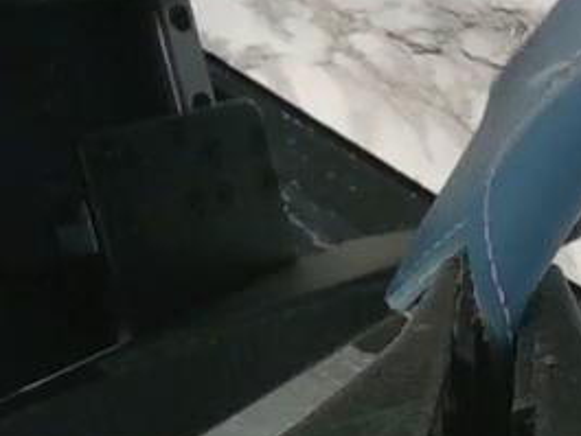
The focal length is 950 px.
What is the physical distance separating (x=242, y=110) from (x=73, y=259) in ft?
0.163

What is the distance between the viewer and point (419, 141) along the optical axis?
406 millimetres

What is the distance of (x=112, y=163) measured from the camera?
0.648 feet

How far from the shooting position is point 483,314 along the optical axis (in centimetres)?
11.4

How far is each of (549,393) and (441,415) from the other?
0.034 ft

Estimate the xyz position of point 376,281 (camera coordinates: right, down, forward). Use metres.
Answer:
(0.016, 0.012, 0.178)

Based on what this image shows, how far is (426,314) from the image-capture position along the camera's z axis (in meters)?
0.115

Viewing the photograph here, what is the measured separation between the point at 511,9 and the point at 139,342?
0.204 meters

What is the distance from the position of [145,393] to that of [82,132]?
52mm

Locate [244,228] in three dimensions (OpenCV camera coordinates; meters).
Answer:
(-0.009, 0.002, 0.220)

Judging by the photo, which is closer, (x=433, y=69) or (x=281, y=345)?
(x=281, y=345)

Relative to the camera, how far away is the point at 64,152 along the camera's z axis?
19.1 centimetres

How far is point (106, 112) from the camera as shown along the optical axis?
20.0 cm

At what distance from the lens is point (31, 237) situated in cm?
19.3

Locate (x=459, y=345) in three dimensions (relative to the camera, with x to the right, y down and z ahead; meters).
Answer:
(0.019, 0.014, 0.105)

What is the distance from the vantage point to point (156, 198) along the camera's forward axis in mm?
205

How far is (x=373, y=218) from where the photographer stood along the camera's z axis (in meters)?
0.460

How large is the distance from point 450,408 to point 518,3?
26.2 centimetres

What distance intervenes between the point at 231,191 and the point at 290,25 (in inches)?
9.21
